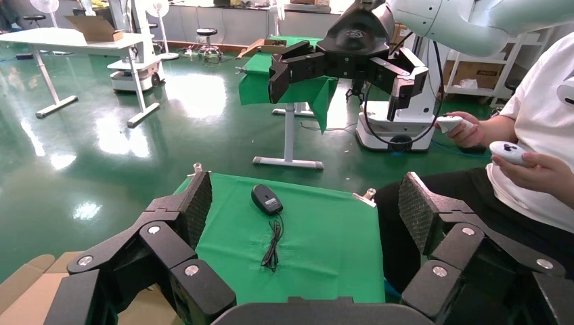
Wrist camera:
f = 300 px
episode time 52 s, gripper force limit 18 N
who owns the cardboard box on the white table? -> Can't tell from the photo.
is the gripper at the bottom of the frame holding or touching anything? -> No, its jaws are open and empty.
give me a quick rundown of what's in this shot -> A gripper's open jaws face a green-covered surface with a black wired mouse on it, in a green-floored workspace with another robot arm, tables, and a seated person holding white controllers.
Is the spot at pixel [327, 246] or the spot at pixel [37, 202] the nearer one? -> The spot at pixel [327, 246].
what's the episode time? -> 52 s
